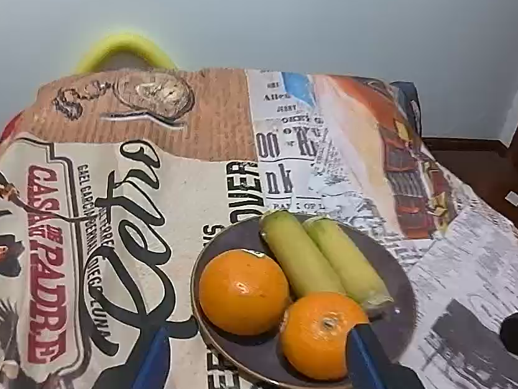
<question>Suppose the photo fades out column by column, beginning on the left. Is the newspaper-print cloth at <73, 250> gone before the middle of the picture?</question>
<answer>Yes.</answer>
<question>Pulling the newspaper-print cloth at <73, 250> toward the side edge of the photo it's closest to: right or left?</question>
<answer>Left.</answer>
